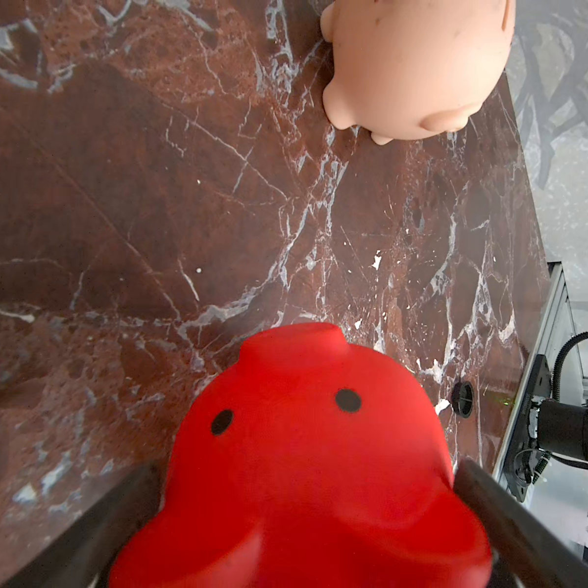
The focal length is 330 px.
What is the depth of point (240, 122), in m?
0.18
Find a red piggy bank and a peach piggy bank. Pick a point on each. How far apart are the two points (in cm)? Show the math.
Red piggy bank: pixel (330, 493), depth ≈ 7.7 cm
Peach piggy bank: pixel (419, 54), depth ≈ 16.8 cm
Offset across the image ≈ 16.7 cm
Depth offset = 16.8 - 7.7 = 9.1 cm
Total distance = √(offset across the image² + depth offset²) = √(16.7² + 9.1²) = 19.0 cm
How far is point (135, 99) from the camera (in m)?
0.14
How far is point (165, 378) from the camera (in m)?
0.15
